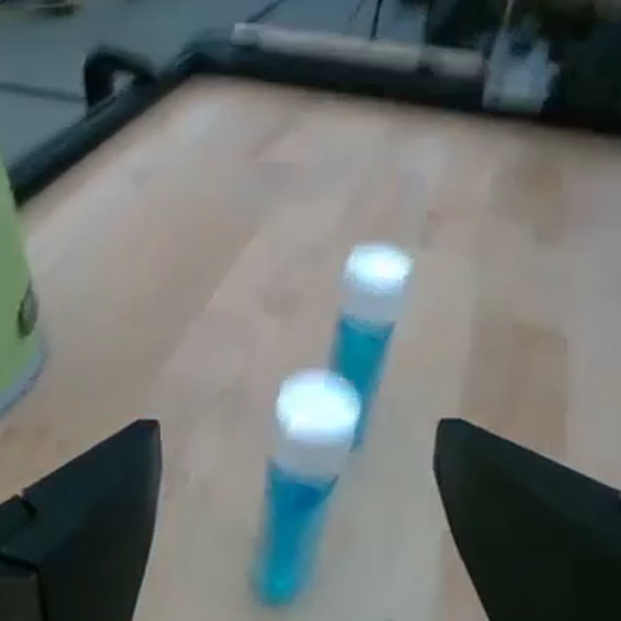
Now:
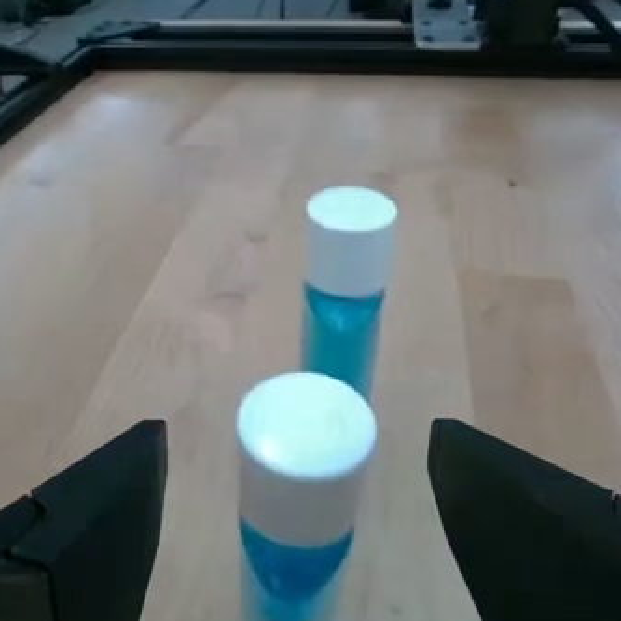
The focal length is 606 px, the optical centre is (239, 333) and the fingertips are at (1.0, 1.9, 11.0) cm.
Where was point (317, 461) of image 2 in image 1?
[318, 433]
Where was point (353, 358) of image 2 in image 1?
[365, 369]
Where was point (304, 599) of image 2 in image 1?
[303, 511]
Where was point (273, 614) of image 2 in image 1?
[281, 515]
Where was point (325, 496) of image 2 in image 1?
[320, 455]
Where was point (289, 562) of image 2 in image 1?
[296, 487]
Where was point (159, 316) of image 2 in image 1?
[225, 310]
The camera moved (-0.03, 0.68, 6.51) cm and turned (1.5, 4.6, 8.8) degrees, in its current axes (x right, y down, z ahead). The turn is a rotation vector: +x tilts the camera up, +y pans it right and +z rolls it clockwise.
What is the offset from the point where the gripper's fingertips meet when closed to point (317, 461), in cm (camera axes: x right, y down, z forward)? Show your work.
In image 1: (318, 433)
Lens distortion: small
Without the rotation = (318, 433) rotated by (-1.5, -4.6, -8.8) degrees = (285, 439)
Shift in x = 285 - 317 = -32 px
Pixels from centre = 285 - 239 = 46 px
Depth = (focal length · move right - pixels from centre · move ahead) / shift = (606 · (-0.03) - 46 · 6.51) / (-32) = (-18.18 - 299.46) / (-32) = -317.64 / (-32) = 9.9 cm
Right of the camera = (x - centre x) · depth / focal length = (317 - 239) · 9.9 / 606 = 1.3 cm
Down from the camera = (y - centre y) · depth / focal length = (461 - 333) · 9.9 / 606 = 2.1 cm
From the fingertips = (right, down, depth) - fingertips = (1.3, 2.1, 9.9) - (1.0, 1.9, 11.0) = (0.3, 0.2, -1.1) cm
Between the fingers? yes
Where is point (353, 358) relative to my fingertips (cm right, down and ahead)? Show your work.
In image 1: (365, 369)
Lens distortion: small
Without the rotation = (365, 369) rotated by (-1.5, -4.6, -8.8) degrees = (320, 369)
Shift in x = 320 - 353 = -33 px
Pixels from centre = 320 - 239 = 81 px
Depth = (focal length · move right - pixels from centre · move ahead) / shift = (606 · (-0.03) - 81 · 6.51) / (-33) = (-18.18 - 527.31) / (-33) = -545.49 / (-33) = 16.5 cm
Right of the camera = (x - centre x) · depth / focal length = (353 - 239) · 16.5 / 606 = 3.1 cm
Down from the camera = (y - centre y) · depth / focal length = (358 - 333) · 16.5 / 606 = 0.7 cm
From the fingertips = (right, down, depth) - fingertips = (3.1, 0.7, 16.5) - (1.0, 1.9, 11.0) = (2.1, -1.2, 5.5) cm
Between the fingers? no
